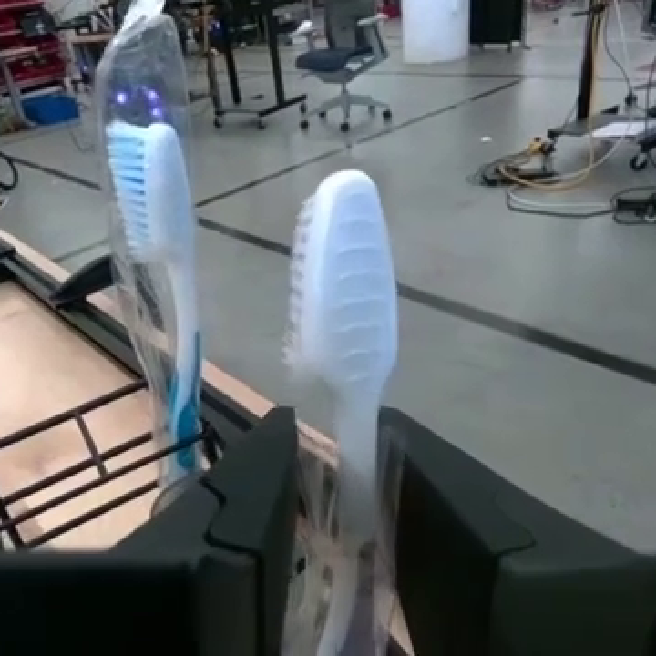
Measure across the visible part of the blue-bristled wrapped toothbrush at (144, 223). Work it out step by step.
Actual size ≈ 2.2 cm
Edge pixels: (109, 226), (195, 220)
Size in the image = √((195 - 109)² + (226 - 220)²) = 86 px
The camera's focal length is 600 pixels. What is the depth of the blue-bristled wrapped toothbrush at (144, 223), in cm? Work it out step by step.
Depth = focal length · actual size / size in the image = 600 · 2.2 / 86 = 15.3 cm
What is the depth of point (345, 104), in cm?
432.7
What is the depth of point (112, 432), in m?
0.350
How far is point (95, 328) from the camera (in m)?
0.441
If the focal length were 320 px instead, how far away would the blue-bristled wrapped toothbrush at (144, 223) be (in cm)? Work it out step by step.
Depth = focal length · actual size / size in the image = 320 · 2.2 / 86 = 8.2 cm
